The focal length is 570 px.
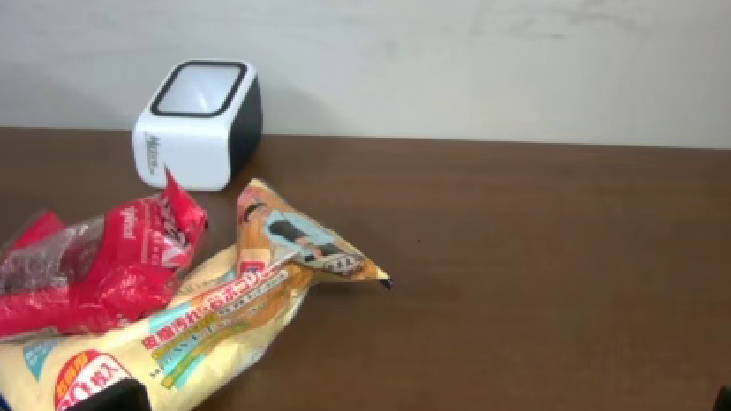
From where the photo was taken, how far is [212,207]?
1.685 ft

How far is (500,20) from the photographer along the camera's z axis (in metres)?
0.546

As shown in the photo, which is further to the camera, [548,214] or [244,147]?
[244,147]

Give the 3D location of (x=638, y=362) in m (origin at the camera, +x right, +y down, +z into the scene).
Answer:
(0.162, 0.093, 0.323)

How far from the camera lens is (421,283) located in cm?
40.3

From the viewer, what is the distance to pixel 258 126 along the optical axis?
60.2 cm

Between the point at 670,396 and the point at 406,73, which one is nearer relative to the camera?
the point at 670,396

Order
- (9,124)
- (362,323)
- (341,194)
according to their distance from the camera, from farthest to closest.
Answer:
(9,124)
(341,194)
(362,323)

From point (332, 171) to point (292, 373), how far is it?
0.260 m

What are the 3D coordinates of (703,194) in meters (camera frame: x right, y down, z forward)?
(0.306, -0.010, 0.488)

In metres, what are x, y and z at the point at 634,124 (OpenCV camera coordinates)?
(0.281, -0.085, 0.570)

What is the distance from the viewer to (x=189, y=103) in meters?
0.540

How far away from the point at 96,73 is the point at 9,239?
0.243 m

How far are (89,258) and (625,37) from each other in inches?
19.34

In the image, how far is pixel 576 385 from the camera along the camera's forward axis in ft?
1.026

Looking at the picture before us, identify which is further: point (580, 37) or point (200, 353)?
point (580, 37)

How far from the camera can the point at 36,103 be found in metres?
0.691

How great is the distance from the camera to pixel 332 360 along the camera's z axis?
13.53 inches

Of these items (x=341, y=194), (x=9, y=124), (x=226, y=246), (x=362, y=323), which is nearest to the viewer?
(x=362, y=323)

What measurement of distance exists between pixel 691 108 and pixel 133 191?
21.67 inches

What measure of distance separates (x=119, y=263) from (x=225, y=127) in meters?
0.192

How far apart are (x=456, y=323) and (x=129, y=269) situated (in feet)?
0.652

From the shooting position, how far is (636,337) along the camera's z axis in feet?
1.118
